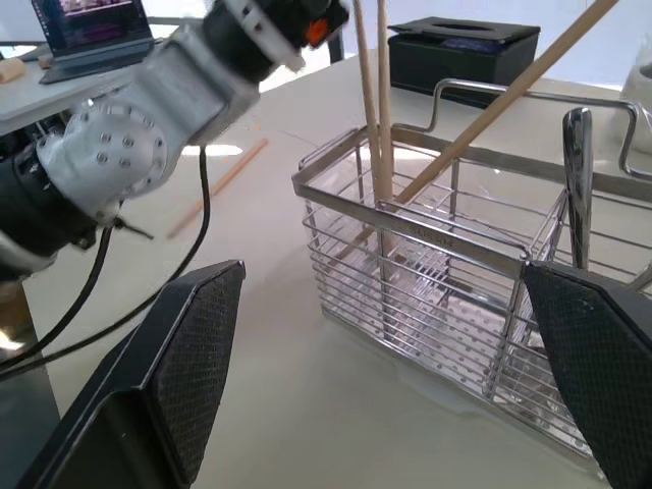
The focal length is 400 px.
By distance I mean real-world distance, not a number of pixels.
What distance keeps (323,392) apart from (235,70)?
22.1 cm

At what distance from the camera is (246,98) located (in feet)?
0.791

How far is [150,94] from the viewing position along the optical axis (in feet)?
0.733

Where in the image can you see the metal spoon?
(578, 164)

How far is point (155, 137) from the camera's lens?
0.228 m

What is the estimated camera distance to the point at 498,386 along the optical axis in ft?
0.789

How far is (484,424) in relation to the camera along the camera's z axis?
0.259m

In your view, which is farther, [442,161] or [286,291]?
[286,291]

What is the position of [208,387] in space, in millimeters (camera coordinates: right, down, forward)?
(-21, 27, 75)

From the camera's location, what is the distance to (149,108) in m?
0.225

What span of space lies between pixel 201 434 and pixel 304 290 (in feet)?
0.969

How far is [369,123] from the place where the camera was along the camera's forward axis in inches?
10.43

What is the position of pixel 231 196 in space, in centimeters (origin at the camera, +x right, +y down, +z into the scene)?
(-11.3, -6.1, 51.0)

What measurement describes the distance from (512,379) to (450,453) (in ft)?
0.206

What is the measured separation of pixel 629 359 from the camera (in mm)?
65

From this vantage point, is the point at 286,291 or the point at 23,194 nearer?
the point at 23,194

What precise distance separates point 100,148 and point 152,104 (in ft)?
0.123

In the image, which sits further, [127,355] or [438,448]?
[438,448]
